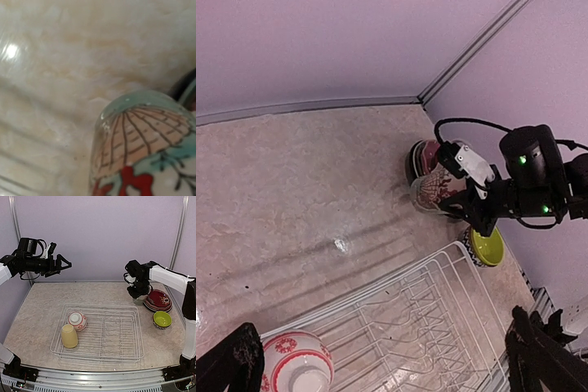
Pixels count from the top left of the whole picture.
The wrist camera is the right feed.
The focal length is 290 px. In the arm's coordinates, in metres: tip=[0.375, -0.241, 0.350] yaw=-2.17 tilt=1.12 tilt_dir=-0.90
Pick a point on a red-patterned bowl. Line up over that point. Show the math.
Red-patterned bowl: pixel (298, 368)
Spot straight below the gripper: (255, 351)
Offset right in the image ≈ 0.039 m
Offset up in the image ≈ -0.017 m
Image right, in the arm's axes = (cos(yaw), sin(yaw)) = (cos(-2.17), sin(-2.17)) = (-0.564, -0.826)
Image up, in the arm's axes = (-sin(yaw), cos(yaw)) = (0.826, -0.564)
Move = offset right * image right + offset up * image up = 0.039 * (-0.564, -0.826) + (-0.017) * (0.826, -0.564) = (-0.036, -0.023) m
New position = tip + move = (0.375, -0.241) + (-0.036, -0.023) = (0.339, -0.264) m
Length of the move = sqrt((-0.036)^2 + (-0.023)^2) = 0.043 m
Lined up already (within 0.02 m)? 0.043 >= 0.02, so no
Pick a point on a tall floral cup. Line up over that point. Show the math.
Tall floral cup: pixel (434, 194)
Spot straight below the gripper: (255, 351)
Offset right in the image ≈ 0.250 m
Offset up in the image ≈ 0.276 m
Image right, in the arm's axes = (cos(yaw), sin(yaw)) = (cos(-2.17), sin(-2.17)) = (-0.564, -0.826)
Image up, in the arm's axes = (-sin(yaw), cos(yaw)) = (0.826, -0.564)
Move = offset right * image right + offset up * image up = 0.250 * (-0.564, -0.826) + 0.276 * (0.826, -0.564) = (0.087, -0.362) m
New position = tip + move = (0.375, -0.241) + (0.087, -0.362) = (0.462, -0.603) m
Length of the move = sqrt(0.087^2 + (-0.362)^2) = 0.372 m
Lined up already (within 0.02 m)? 0.372 >= 0.02, so no
